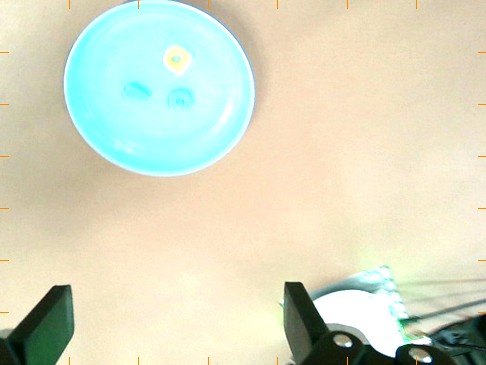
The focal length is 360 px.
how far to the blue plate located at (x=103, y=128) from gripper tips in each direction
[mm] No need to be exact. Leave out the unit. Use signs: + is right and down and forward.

[-103, -72, 248]

